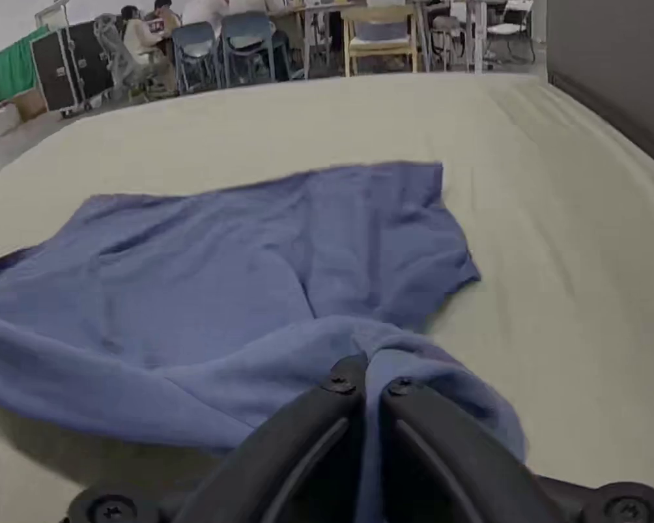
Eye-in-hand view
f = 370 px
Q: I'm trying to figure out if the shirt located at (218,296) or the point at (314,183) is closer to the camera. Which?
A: Pretty sure it's the shirt located at (218,296).
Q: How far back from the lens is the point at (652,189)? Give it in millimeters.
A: Maybe 420 millimeters.
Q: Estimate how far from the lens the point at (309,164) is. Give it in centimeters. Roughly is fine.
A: Close to 63 centimeters.
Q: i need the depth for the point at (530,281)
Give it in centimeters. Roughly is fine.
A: Roughly 35 centimeters.
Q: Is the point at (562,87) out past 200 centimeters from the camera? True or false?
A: false
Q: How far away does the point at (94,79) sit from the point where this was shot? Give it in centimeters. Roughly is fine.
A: Depth: 445 centimeters.
